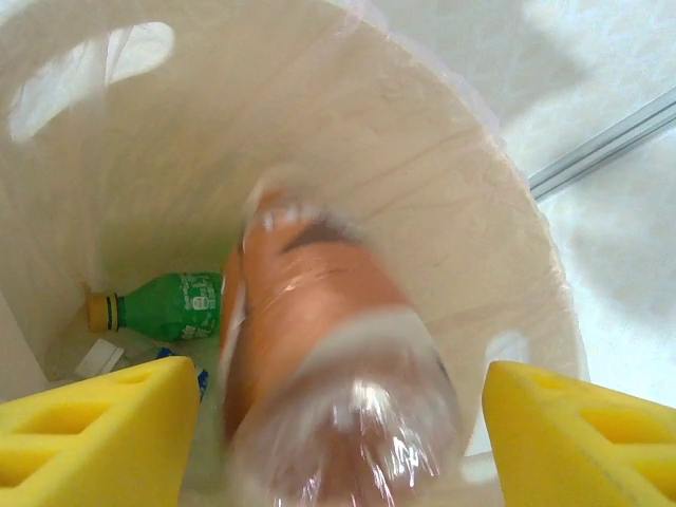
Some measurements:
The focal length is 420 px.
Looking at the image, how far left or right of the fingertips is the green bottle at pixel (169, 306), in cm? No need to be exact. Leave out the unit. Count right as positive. -14
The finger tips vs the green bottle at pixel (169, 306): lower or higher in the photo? Lower
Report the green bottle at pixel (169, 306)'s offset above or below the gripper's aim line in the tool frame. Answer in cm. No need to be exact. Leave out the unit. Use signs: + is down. 13
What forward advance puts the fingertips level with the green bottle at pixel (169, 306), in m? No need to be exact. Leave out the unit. 0.19
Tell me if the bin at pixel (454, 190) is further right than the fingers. Yep
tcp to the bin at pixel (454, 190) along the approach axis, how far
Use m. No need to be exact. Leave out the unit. 0.19
